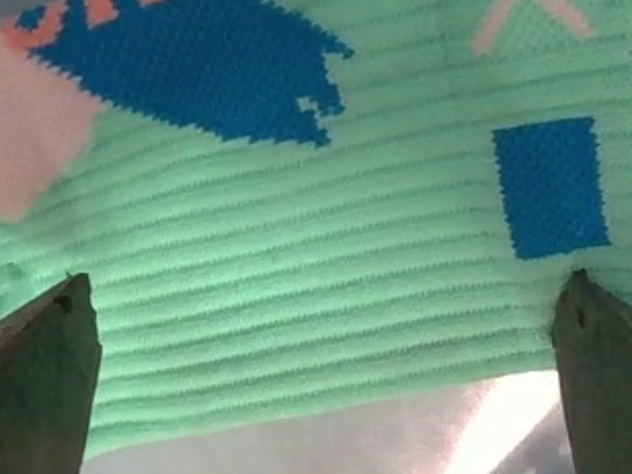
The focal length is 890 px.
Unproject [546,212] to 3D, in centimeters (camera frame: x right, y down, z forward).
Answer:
(3.4, -0.4, 13.1)

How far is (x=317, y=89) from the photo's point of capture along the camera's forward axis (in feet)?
0.427

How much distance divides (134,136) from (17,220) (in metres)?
0.026

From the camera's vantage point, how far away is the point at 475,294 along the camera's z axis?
0.449ft

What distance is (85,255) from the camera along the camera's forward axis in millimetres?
146

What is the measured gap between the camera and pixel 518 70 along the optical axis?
0.406ft

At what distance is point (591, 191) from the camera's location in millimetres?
128

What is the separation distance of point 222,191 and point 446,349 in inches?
1.70

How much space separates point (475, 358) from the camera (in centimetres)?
14.1

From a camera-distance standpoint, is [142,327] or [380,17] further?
[142,327]

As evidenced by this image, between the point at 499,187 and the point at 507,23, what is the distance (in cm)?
2.4

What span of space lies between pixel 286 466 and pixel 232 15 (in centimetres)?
9.5

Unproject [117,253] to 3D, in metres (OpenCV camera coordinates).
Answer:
(-0.032, 0.003, 0.144)

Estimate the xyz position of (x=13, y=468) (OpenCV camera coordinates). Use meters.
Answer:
(-0.036, 0.027, 0.107)

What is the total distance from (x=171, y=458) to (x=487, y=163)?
0.314 ft

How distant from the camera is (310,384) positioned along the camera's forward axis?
146mm

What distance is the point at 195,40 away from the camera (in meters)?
0.130

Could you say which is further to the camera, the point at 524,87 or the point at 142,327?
the point at 142,327

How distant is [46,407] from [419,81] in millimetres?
68

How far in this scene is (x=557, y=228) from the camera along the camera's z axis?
131mm
